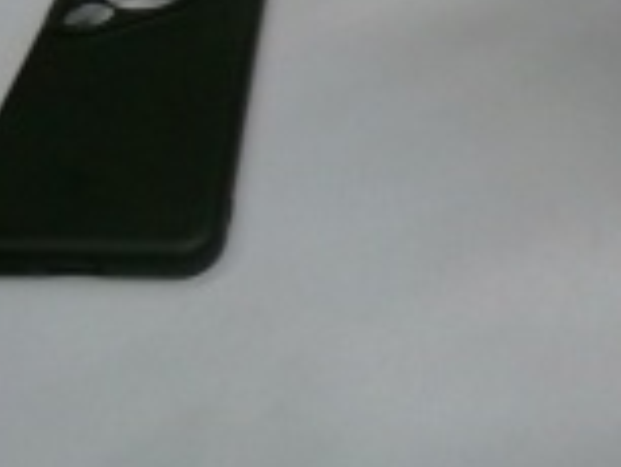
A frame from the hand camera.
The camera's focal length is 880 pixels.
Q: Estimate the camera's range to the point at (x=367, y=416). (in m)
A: That's 0.20 m.
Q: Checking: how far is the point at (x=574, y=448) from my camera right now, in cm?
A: Approximately 20 cm.
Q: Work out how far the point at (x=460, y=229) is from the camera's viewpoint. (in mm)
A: Roughly 245 mm.
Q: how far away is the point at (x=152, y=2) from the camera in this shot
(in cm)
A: 32 cm, roughly.
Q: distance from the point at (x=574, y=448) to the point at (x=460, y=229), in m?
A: It comes to 0.07 m.
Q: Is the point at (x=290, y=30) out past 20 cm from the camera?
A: Yes.
